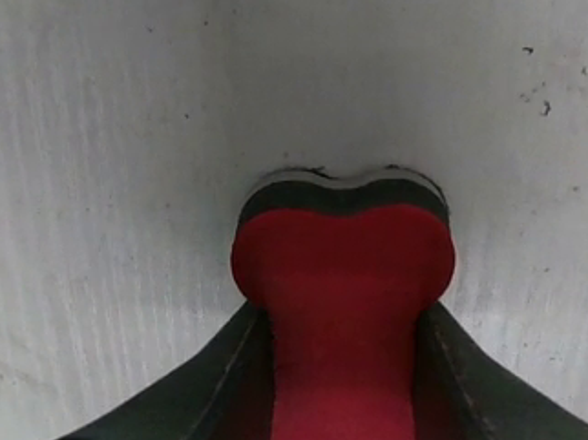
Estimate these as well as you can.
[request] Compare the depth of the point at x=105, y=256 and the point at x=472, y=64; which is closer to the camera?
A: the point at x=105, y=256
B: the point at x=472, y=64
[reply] B
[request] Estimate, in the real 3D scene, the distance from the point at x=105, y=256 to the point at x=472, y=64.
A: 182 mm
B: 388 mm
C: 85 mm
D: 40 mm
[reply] C
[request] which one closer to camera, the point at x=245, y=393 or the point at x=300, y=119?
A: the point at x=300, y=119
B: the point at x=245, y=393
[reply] B
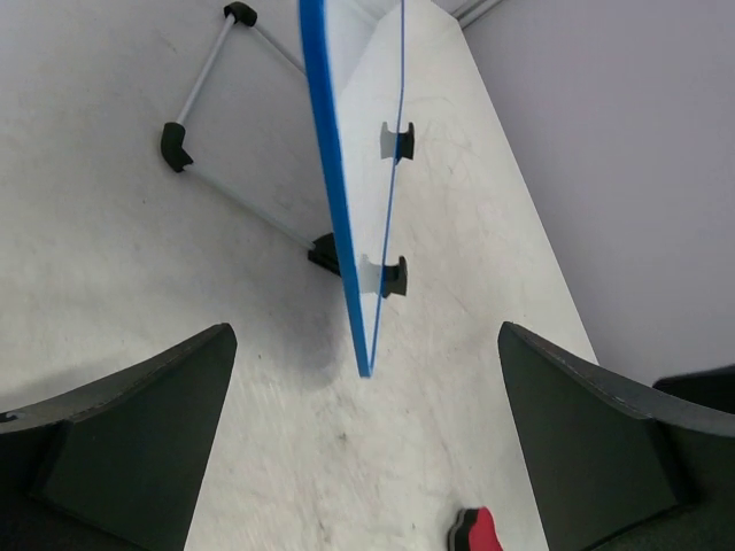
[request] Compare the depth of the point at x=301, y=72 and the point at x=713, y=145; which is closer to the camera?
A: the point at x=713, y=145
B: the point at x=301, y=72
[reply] B
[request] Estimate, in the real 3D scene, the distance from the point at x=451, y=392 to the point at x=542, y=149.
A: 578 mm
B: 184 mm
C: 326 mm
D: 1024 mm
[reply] A
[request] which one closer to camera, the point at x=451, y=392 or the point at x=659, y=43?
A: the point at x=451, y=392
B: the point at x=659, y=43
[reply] A
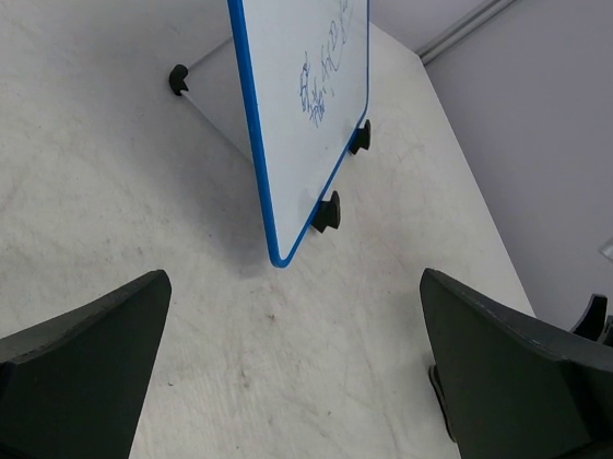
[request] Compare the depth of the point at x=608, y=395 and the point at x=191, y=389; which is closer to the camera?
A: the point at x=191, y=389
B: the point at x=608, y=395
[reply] B
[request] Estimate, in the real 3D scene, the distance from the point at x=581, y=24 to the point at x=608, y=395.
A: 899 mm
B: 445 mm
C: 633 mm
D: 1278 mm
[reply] A
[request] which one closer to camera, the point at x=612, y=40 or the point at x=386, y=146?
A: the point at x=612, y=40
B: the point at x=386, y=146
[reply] B
